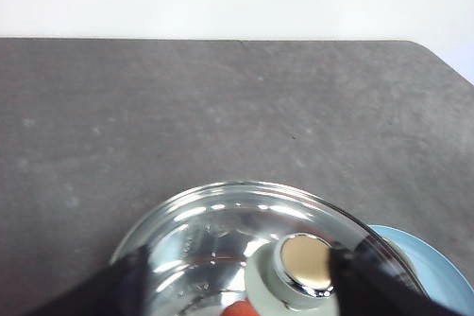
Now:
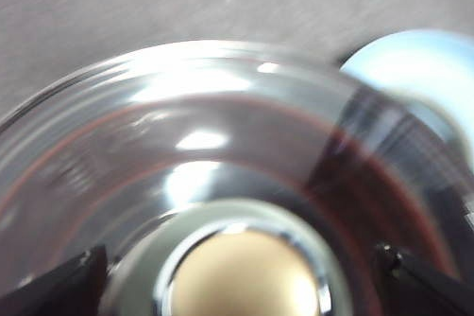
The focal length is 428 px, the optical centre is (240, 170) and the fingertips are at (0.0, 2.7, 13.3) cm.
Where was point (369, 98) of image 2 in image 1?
[371, 237]
